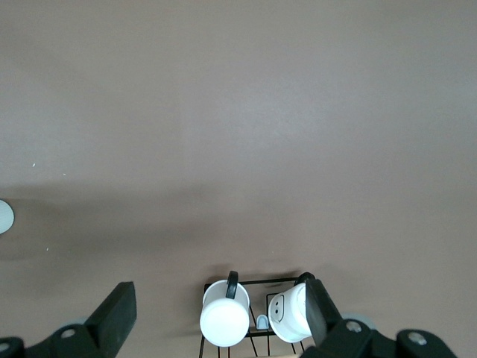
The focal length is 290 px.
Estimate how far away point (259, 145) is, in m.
0.61
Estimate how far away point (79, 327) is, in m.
0.11
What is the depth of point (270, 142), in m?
0.61
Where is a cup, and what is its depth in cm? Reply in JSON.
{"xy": [226, 301], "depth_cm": 50.0}
